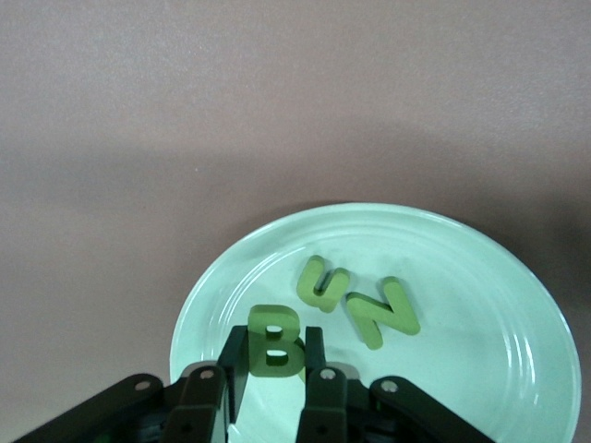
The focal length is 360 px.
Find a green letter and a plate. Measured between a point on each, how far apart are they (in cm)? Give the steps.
Green letter: at (367, 311), depth ≈ 18.0 cm
Plate: at (491, 353), depth ≈ 18.1 cm
Gap across the image ≈ 6.7 cm
Depth gap = 18.1 - 18.0 = 0.1 cm
Straight-line distance = sqrt(gap across the image^2 + depth gap^2) = sqrt(6.7^2 + 0.1^2) = 6.7 cm
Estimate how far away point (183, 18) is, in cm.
17.0
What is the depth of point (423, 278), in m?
0.178
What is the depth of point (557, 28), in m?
0.151
